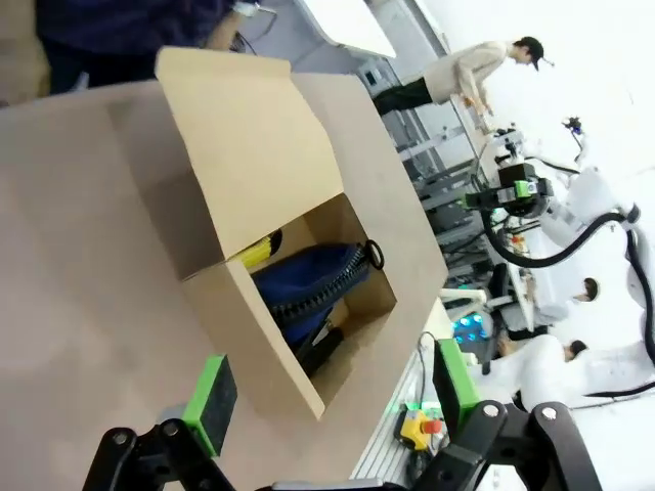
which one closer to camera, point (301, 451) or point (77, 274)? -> Point (77, 274).
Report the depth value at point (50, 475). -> Roughly 19.4 cm.
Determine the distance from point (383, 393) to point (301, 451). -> Roughly 21.7 cm.
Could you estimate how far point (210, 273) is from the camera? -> Roughly 32.8 cm.
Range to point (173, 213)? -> Roughly 37.6 cm.
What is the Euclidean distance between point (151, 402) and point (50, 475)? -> Roughly 12.5 cm.
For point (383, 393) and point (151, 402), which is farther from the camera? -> Point (383, 393).
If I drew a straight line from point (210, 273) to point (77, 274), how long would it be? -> Roughly 12.5 cm.
